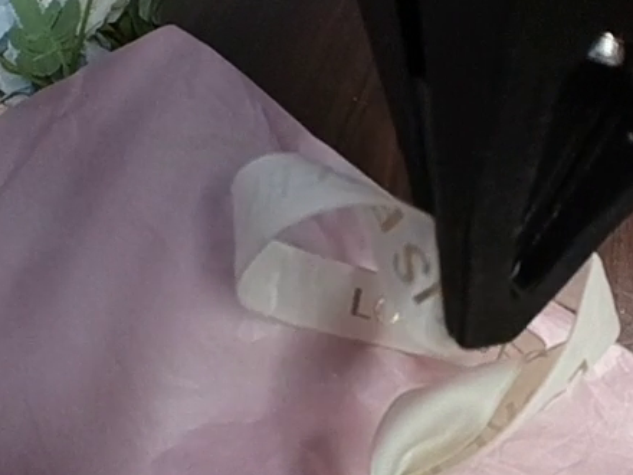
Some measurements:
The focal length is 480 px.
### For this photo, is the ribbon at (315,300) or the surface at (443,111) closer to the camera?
the surface at (443,111)

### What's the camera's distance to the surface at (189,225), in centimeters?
about 18.2 centimeters

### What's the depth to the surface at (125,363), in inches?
about 5.9 inches

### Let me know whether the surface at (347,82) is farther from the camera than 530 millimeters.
no

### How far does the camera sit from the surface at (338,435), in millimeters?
about 138 millimeters

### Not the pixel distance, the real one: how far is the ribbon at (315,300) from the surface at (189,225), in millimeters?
about 60 millimeters

